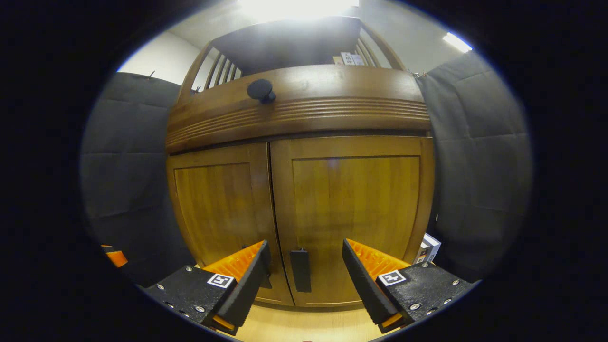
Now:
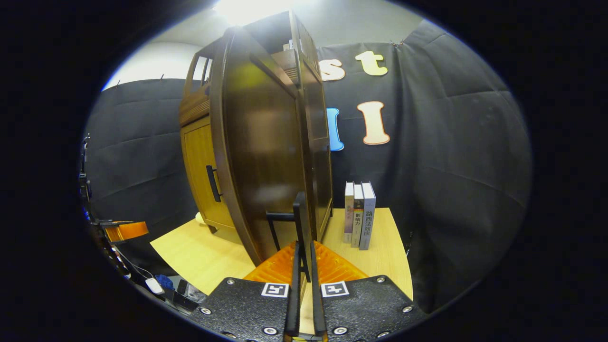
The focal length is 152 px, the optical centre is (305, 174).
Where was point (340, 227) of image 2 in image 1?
hidden
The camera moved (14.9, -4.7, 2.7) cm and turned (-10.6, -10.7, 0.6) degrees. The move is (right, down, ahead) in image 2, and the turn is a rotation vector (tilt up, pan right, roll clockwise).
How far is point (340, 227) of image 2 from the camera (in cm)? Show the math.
In image 1: hidden, so can't triangulate
Depth ≈ 50.6 cm
